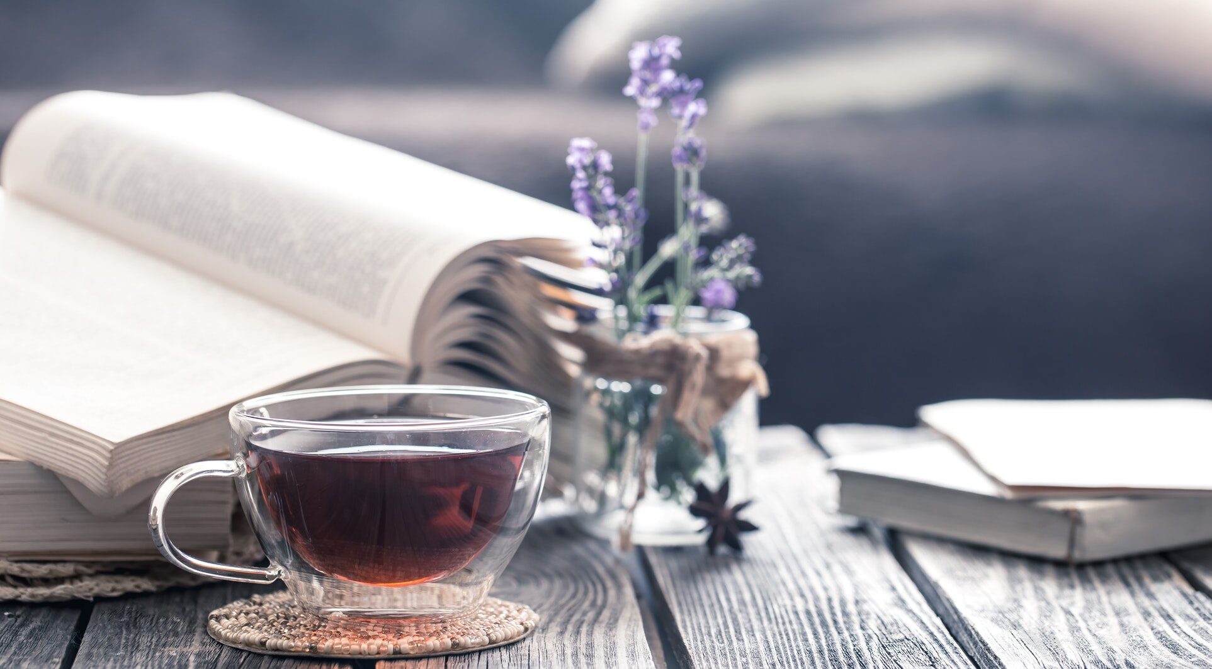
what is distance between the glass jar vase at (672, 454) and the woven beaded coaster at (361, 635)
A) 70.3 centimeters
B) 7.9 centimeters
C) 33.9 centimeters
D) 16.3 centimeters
D)
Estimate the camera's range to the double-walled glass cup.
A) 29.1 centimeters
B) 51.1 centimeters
B)
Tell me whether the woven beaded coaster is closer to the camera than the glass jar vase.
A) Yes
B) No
A)
